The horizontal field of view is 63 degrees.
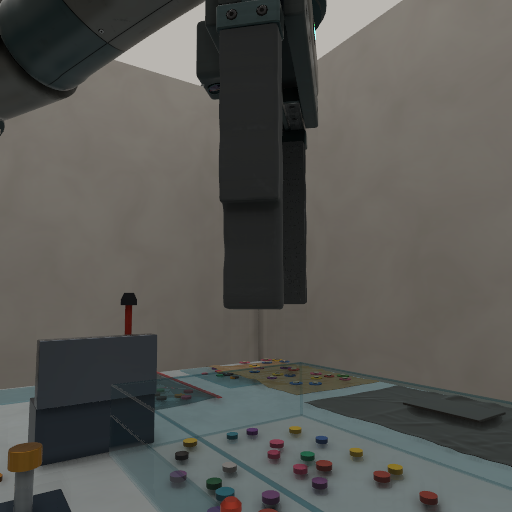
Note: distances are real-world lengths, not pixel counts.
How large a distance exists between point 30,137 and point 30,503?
2224 mm

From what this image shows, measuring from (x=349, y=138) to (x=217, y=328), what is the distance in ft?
4.79

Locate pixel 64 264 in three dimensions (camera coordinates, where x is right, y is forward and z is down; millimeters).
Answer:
(-1060, 2308, 47)

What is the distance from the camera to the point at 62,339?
0.78 metres

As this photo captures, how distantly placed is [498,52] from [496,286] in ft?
3.06

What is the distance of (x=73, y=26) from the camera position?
310 millimetres

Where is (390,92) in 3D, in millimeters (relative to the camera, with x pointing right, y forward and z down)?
(679, 2105, -825)

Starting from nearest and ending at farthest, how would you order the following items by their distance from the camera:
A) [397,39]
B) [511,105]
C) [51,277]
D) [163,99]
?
[511,105]
[397,39]
[51,277]
[163,99]

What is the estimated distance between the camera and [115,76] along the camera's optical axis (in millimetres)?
2562

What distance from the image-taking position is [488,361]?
1.64 metres

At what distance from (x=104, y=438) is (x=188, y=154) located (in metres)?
2.25

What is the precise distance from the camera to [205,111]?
2896 millimetres

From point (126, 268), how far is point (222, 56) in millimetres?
2447

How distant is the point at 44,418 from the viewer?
74.9 cm

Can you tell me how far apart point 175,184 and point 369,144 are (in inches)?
49.00

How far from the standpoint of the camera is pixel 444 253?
181.8 cm

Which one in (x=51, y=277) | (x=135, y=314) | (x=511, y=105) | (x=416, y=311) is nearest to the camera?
(x=511, y=105)

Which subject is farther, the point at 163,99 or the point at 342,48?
the point at 163,99

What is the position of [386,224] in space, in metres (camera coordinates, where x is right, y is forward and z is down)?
(0.652, 2.085, -0.157)

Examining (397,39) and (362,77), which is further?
(362,77)

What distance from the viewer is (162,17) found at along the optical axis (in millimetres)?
311

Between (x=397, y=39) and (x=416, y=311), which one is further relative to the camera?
(x=397, y=39)

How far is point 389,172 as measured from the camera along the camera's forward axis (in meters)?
2.08
